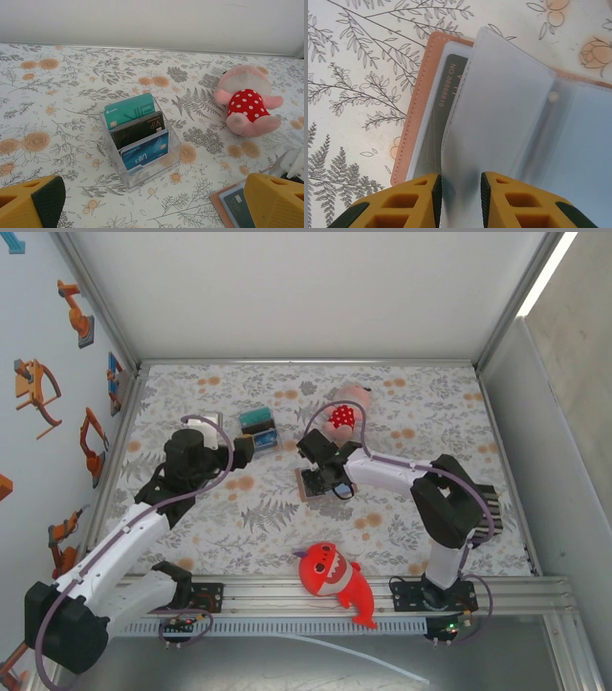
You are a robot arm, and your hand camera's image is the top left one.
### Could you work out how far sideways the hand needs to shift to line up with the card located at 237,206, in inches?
5.4 inches right

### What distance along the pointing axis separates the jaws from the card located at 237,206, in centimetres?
13.7 centimetres

